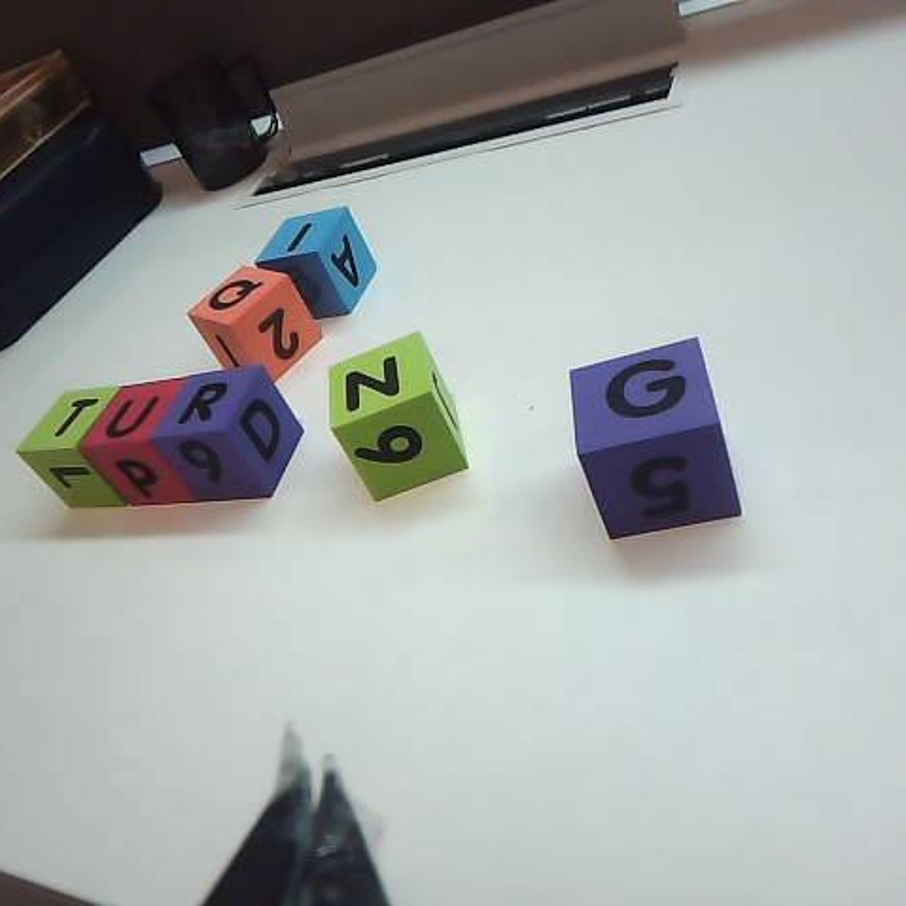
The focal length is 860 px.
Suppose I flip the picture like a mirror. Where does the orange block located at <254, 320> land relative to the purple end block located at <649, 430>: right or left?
Right
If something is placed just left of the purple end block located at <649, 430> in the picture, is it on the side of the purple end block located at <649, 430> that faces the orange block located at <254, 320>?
Yes
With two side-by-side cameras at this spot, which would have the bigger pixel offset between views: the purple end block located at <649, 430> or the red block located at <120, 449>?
The purple end block
